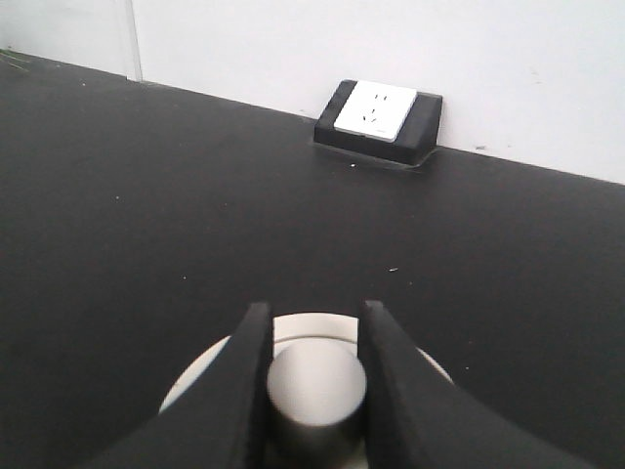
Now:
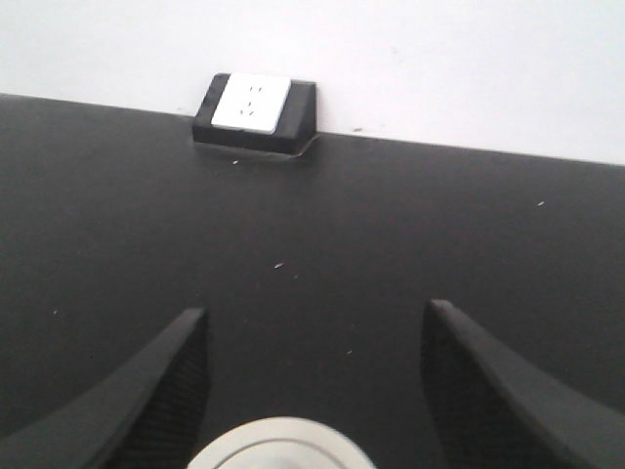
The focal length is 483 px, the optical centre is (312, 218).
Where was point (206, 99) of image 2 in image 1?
[331, 103]
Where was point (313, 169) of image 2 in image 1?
[431, 181]
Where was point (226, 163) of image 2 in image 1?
[343, 166]
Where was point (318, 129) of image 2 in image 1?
[438, 143]
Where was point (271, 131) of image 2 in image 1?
[392, 139]
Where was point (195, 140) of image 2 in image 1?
[315, 140]
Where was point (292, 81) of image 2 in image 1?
[418, 93]
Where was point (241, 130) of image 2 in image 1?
[362, 135]
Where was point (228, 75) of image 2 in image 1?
[354, 82]
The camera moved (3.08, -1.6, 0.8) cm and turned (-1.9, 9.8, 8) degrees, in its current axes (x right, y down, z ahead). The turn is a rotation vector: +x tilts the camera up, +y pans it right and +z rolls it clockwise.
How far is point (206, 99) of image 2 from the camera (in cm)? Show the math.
Match in image 1: (331, 103)
Lens distortion: small
Without the rotation = (331, 103) rotated by (1.9, -9.8, -8) degrees = (230, 89)
Parallax in x = 230 - 206 = 24 px
Pixels from centre = 230 - 312 = -82 px
Depth = (focal length × move right - pixels from centre × move ahead) / parallax = (483 × 3.08 - (-82) × 0.8) / 24 = (1487.64 - (-65.6)) / 24 = 1553.24 / 24 = 64.7 cm
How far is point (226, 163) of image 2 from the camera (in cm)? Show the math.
Match in image 1: (343, 166)
Lens distortion: small
Without the rotation = (343, 166) rotated by (1.9, -9.8, -8) degrees = (252, 151)
Parallax in x = 252 - 226 = 26 px
Pixels from centre = 252 - 312 = -60 px
Depth = (focal length × move right - pixels from centre × move ahead) / parallax = (483 × 3.08 - (-60) × 0.8) / 26 = (1487.64 - (-48)) / 26 = 1535.64 / 26 = 59.1 cm
